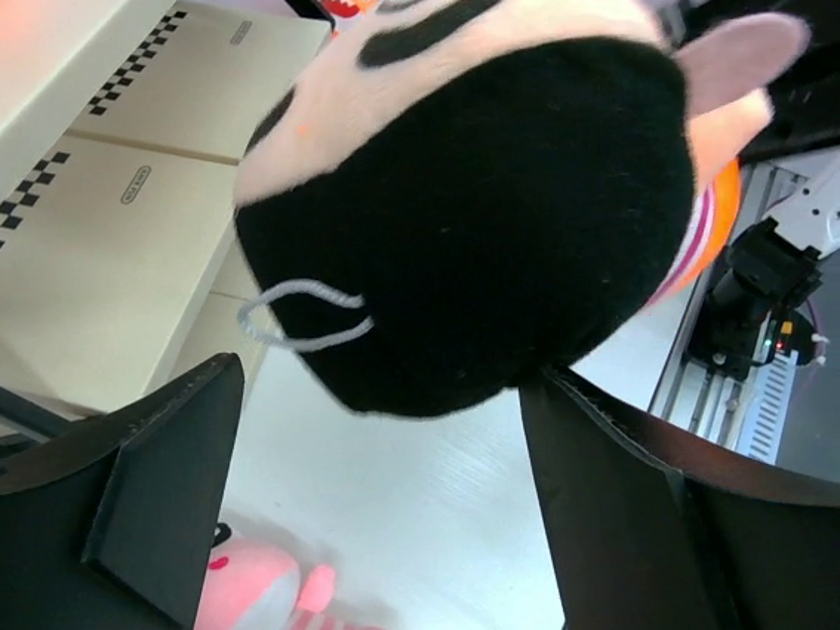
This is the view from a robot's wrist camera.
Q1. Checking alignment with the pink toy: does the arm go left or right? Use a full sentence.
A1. Compared with the jaws, the pink toy is off to the left.

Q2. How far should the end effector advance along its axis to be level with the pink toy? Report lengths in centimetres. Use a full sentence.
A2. The forward distance from the fingertips along the approach axis to the pink toy is 1.8 cm.

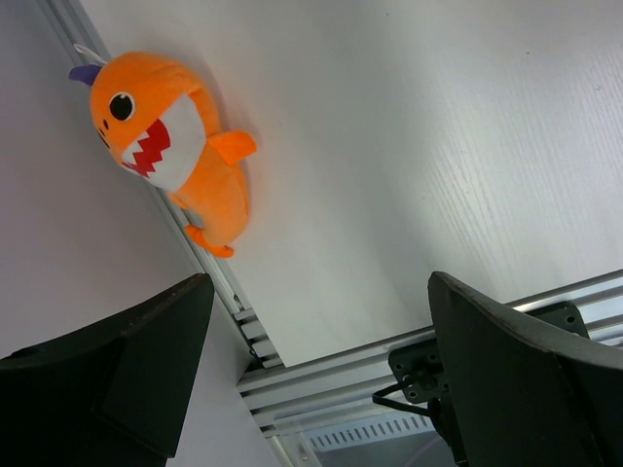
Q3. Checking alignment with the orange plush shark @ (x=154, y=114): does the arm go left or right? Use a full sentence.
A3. Compared with the jaws, the orange plush shark is off to the left.

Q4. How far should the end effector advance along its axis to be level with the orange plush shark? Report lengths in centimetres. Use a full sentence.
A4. The forward distance from the fingertips along the approach axis to the orange plush shark is 19.0 cm.

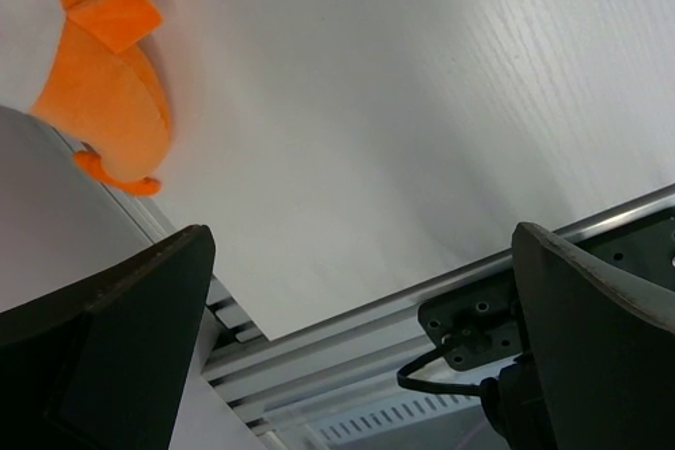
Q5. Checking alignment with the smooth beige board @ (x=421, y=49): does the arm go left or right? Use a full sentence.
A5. Compared with the jaws, the smooth beige board is off to the right.

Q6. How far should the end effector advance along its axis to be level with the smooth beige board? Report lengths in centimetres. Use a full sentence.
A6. The forward distance from the fingertips along the approach axis to the smooth beige board is 17.8 cm.

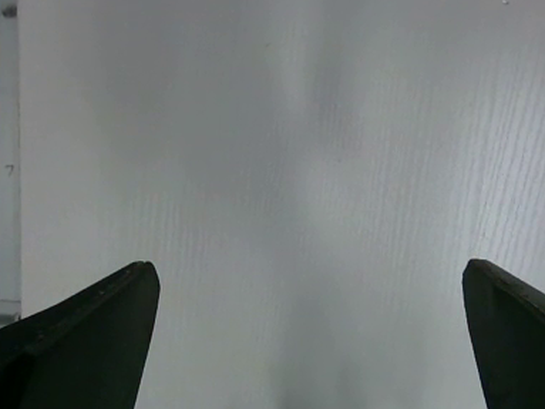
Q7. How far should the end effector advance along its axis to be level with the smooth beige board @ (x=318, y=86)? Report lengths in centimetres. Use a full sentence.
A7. The forward distance from the fingertips along the approach axis to the smooth beige board @ (x=318, y=86) is 17.6 cm.

